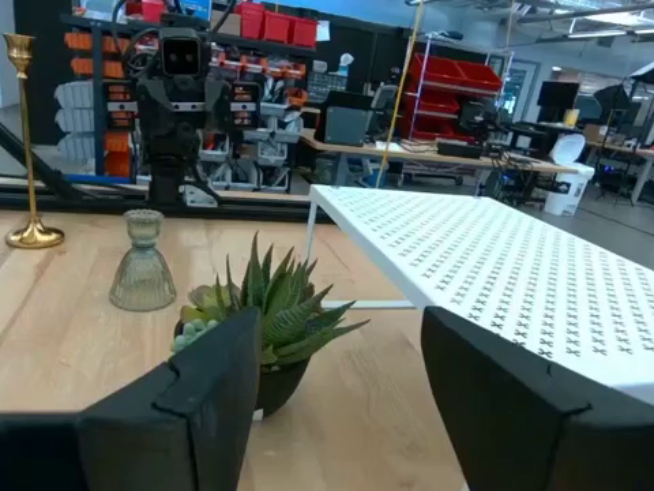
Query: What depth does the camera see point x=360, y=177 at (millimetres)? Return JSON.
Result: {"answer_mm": 3333}
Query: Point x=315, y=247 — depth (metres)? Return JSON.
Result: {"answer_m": 0.676}
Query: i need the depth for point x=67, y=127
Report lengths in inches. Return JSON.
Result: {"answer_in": 97.4}
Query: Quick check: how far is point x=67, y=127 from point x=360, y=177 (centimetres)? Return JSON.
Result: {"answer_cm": 197.1}
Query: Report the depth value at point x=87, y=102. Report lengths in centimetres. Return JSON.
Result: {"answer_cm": 245.0}
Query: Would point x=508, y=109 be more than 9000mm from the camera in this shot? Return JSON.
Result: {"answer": false}
